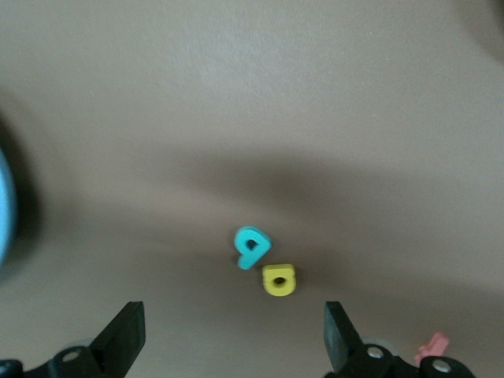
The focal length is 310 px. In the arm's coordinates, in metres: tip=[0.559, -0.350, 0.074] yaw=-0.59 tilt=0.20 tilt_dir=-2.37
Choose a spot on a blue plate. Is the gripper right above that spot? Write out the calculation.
Blue plate: pixel (8, 193)
Going straight down, the gripper lands at: (245, 244)
Gap right in the image ≈ -0.163 m
Gap up in the image ≈ 0.048 m
Image right, in the arm's axes = (cos(yaw), sin(yaw)) = (cos(-0.59), sin(-0.59)) = (0.831, -0.556)
Image up, in the arm's axes = (-sin(yaw), cos(yaw)) = (0.556, 0.831)
Move = gap right × image right + gap up × image up = -0.163 × (0.831, -0.556) + 0.048 × (0.556, 0.831) = (-0.109, 0.131) m
Goal = tip + move = (0.559, -0.350) + (-0.109, 0.131) = (0.450, -0.219) m
Length of the move = √((-0.109)² + 0.131²) = 0.170 m
Lined up (within 0.02 m)? 0.170 ≥ 0.02, so no
